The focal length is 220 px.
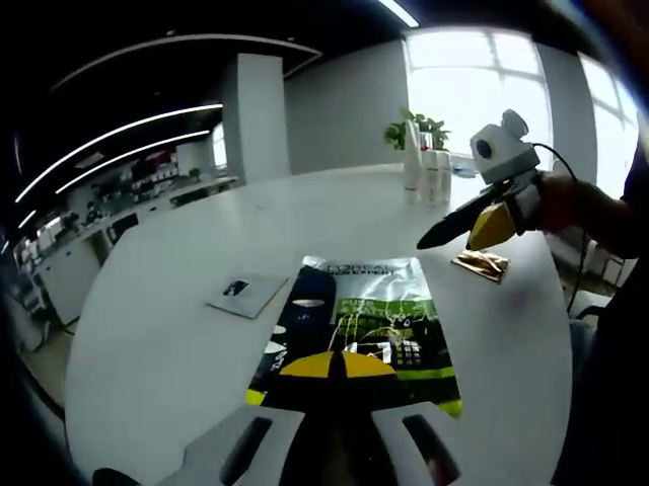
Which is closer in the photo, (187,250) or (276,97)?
(187,250)

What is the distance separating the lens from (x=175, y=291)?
0.616ft

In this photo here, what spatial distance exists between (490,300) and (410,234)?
0.155 meters

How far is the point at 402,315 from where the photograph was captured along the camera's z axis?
0.145m

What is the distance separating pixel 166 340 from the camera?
125 mm

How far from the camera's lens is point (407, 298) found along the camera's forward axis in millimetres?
160

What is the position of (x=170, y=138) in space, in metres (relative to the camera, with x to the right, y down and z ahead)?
(-4.127, -2.966, 3.616)

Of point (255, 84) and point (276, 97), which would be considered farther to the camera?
point (276, 97)

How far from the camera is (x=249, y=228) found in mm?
352

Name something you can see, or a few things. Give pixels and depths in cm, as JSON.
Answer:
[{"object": "foil pouch", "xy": [379, 314], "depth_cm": 14.7}]

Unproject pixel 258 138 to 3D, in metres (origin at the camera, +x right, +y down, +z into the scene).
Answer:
(-0.999, -1.538, 2.383)

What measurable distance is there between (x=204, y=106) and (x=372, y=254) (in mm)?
5153

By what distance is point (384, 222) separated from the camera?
334 millimetres

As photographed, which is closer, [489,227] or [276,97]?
[489,227]

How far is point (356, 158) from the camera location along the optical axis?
2.762m

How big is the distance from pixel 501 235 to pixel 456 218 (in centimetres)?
8.2

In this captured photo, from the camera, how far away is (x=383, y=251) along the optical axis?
24.3 cm

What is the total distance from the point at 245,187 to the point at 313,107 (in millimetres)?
2842
